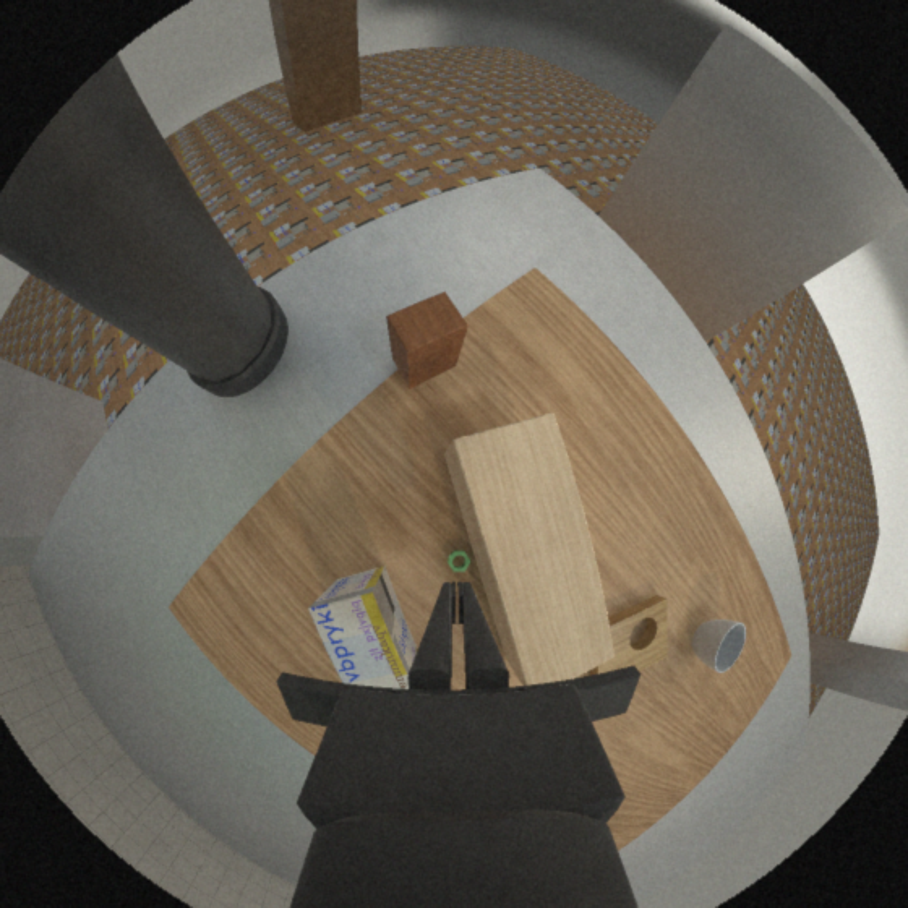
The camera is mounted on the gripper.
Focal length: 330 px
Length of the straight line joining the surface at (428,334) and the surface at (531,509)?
~4 in.

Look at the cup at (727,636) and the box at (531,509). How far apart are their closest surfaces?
~5 in.

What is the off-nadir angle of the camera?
~10 degrees.

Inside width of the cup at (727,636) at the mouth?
~2 in.

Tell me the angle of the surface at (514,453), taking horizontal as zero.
~0 degrees.

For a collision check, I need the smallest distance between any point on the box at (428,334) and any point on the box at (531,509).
~2 in.

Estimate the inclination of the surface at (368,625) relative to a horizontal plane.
~0 degrees.

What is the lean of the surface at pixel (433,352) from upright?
~0 degrees.

